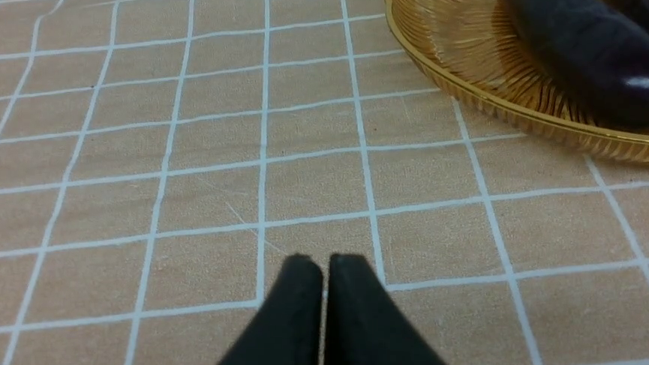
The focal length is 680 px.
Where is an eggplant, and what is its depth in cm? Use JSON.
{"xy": [604, 61], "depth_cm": 28.6}
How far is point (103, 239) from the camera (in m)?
0.294
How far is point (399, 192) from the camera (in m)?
0.293
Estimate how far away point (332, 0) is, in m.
0.419
